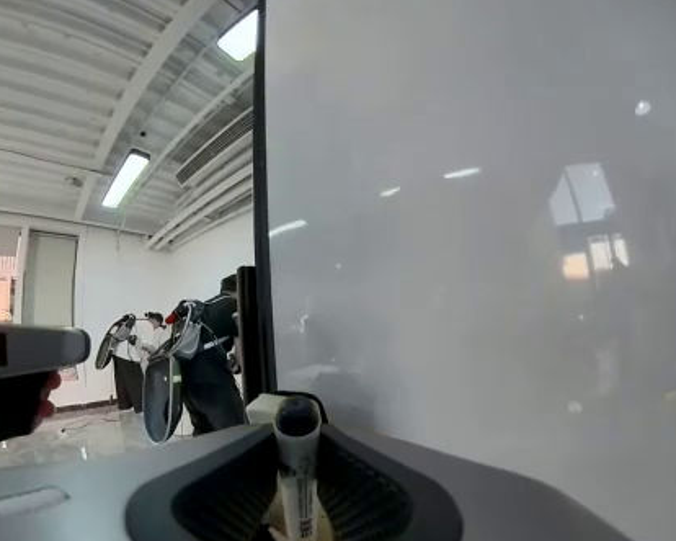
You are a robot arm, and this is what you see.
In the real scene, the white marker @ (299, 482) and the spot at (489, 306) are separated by 15.3 centimetres, point to point.
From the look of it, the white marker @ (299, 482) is 8.3 centimetres from the camera.
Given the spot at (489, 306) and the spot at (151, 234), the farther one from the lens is the spot at (151, 234).
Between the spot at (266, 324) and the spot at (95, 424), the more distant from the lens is the spot at (95, 424).
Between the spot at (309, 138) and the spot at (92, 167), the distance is 324.0 centimetres.
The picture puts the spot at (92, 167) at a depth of 184.9 centimetres.
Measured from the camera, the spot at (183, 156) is 234.0 centimetres away.
